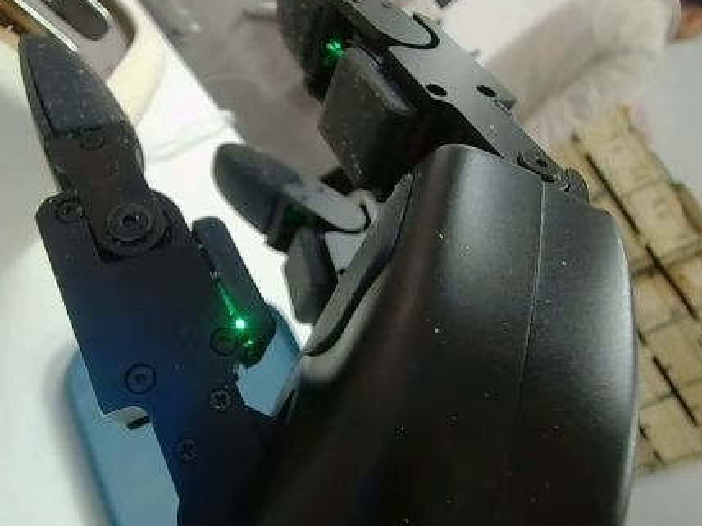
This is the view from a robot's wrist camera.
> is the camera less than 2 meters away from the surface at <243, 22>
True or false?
false
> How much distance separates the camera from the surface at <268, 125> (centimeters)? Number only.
274.8
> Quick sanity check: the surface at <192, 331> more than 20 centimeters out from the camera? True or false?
false
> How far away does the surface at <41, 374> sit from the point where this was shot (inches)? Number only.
10.0
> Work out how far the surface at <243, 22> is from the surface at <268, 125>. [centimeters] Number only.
91.9
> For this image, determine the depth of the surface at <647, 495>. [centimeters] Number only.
352.6
